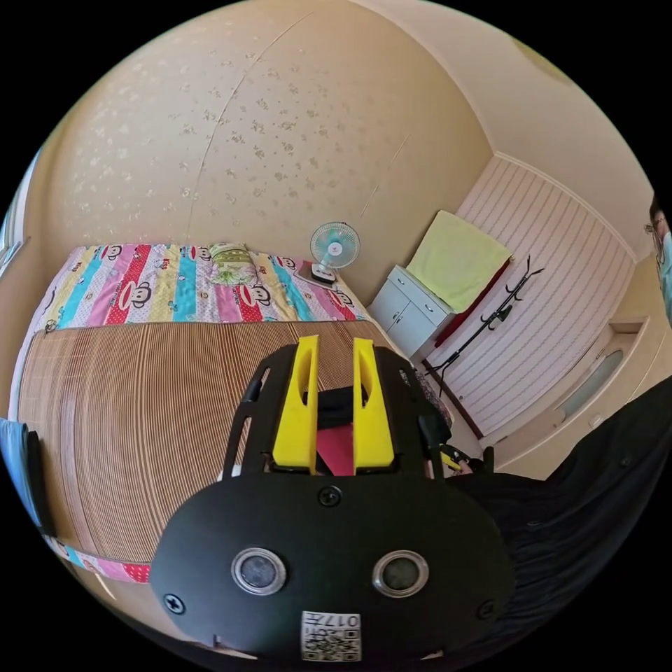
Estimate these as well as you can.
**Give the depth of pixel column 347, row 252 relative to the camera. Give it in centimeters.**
118.5 cm or so.

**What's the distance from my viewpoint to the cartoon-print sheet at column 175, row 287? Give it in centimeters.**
Roughly 63.5 cm.

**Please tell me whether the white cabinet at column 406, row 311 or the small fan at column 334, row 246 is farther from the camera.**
The white cabinet is further.

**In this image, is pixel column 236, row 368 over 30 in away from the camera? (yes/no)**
no

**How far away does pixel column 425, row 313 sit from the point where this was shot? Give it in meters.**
Estimated at 1.756 m.

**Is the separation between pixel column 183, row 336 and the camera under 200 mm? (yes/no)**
no

